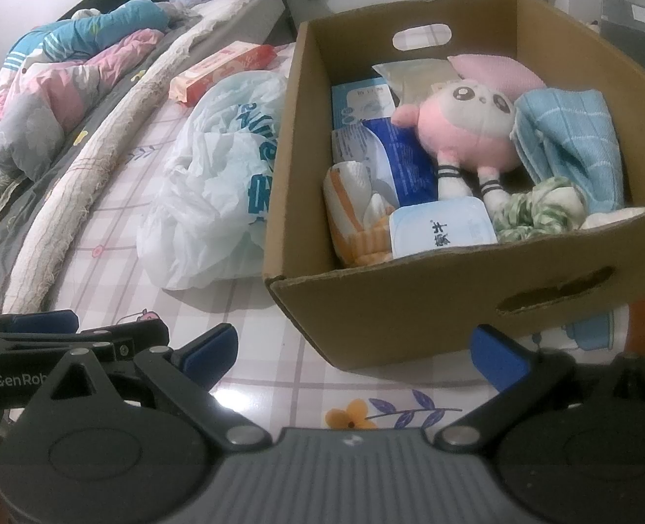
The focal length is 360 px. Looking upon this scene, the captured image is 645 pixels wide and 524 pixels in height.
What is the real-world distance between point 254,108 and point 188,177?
0.291ft

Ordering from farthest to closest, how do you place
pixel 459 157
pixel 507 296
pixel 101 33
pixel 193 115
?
pixel 101 33 > pixel 193 115 > pixel 459 157 > pixel 507 296

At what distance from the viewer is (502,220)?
246mm

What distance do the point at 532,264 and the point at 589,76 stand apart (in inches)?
9.97

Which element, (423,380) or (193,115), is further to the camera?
(193,115)

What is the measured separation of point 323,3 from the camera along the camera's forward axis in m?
1.66

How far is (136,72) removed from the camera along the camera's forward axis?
833 millimetres

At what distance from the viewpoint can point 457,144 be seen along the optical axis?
26.3 centimetres

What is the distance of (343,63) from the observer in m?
0.42

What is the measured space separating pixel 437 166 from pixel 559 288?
146 mm

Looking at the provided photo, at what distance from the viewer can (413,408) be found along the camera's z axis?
21.9 centimetres

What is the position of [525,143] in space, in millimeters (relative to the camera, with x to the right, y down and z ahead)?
(151, -88, 235)

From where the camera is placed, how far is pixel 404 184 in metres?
0.27

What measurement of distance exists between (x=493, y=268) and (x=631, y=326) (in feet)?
0.56

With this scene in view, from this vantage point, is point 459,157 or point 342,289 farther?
point 459,157

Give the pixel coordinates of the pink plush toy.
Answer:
(465,132)

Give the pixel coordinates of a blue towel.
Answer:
[573, 138]

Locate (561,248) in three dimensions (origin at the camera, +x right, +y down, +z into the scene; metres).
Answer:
(0.105, -0.005, 0.137)

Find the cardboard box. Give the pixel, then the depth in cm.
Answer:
(445, 306), 17.4 cm

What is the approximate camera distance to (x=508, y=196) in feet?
0.84
